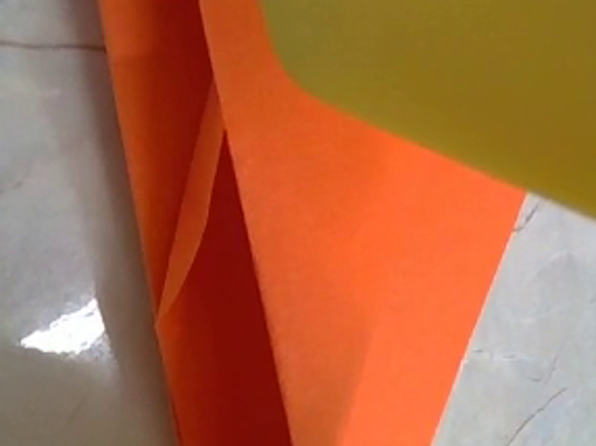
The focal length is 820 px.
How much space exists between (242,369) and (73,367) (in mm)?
18

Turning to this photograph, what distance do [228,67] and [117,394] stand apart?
3.1cm

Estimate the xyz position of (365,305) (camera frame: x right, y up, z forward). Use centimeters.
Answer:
(0.8, -0.9, 9.4)

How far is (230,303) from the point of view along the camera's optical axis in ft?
0.26

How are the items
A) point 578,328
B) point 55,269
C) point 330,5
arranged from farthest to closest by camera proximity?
point 578,328 > point 55,269 > point 330,5

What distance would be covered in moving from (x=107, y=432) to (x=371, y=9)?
0.156ft

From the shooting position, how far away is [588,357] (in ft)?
0.47

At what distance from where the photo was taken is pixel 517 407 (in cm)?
12.9

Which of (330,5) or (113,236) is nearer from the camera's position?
(330,5)

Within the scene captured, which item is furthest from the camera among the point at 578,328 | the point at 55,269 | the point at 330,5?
the point at 578,328

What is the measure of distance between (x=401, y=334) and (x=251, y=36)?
0.05 m

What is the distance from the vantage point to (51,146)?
6.6 centimetres

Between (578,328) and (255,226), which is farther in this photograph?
(578,328)

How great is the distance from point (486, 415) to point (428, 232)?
0.123 feet

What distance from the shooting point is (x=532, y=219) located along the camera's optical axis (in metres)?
0.12

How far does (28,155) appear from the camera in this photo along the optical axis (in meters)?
0.07

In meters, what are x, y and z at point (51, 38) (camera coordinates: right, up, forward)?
(-0.019, 0.014, 0.065)

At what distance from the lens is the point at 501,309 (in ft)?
0.40

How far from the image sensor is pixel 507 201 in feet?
0.37

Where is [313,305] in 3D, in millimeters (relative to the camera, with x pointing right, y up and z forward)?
(2, -9, 85)

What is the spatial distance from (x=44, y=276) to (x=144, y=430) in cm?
1.9

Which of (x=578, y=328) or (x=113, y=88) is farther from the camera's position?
(x=578, y=328)

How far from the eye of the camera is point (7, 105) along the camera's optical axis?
0.06 meters
